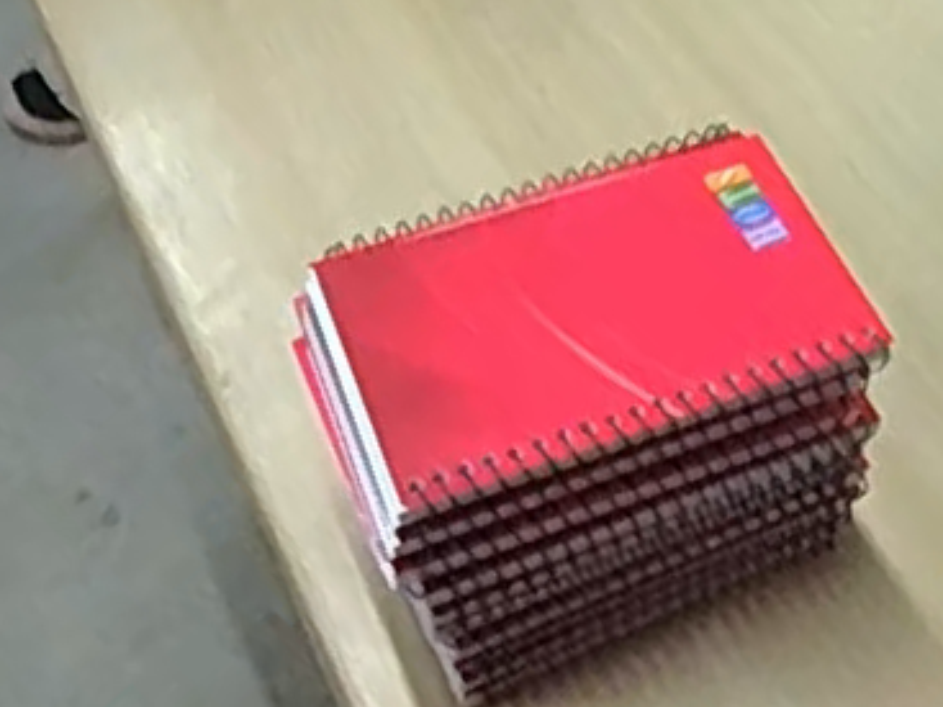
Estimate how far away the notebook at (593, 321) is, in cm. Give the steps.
Opposite edges: (344, 425), (826, 232)
Actual span ≈ 13.5 cm
Span in pixels = √((826 - 344)² + (425 - 232)²) = 519 px
Focal length ≈ 1570 px
Depth = focal length · actual span / span in pixels = 1570 · 13.5 / 519 = 40.8 cm
